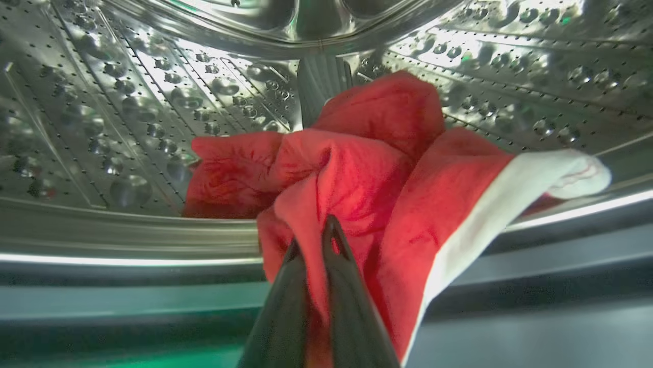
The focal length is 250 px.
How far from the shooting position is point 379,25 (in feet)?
0.94

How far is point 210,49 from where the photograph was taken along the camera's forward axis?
269 mm

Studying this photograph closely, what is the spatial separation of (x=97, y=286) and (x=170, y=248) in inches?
1.24

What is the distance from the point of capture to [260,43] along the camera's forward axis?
289 mm

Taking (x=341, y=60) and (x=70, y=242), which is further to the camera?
(x=341, y=60)

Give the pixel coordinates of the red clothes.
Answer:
[357,169]

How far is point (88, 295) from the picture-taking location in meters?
0.10

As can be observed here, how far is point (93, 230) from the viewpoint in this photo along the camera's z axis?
109 mm

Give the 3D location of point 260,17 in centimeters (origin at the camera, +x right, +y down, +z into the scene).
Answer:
(-7.9, -20.6, 27.5)

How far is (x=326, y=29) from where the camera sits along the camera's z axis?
0.30m

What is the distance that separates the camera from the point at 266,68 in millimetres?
291

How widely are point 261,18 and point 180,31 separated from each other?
3.48 inches

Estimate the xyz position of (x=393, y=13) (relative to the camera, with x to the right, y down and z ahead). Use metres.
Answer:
(0.072, -0.212, 0.277)

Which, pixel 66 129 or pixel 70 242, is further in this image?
pixel 66 129

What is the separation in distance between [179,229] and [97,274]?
0.04m

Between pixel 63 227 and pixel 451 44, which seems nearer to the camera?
pixel 63 227

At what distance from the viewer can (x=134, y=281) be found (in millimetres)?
104
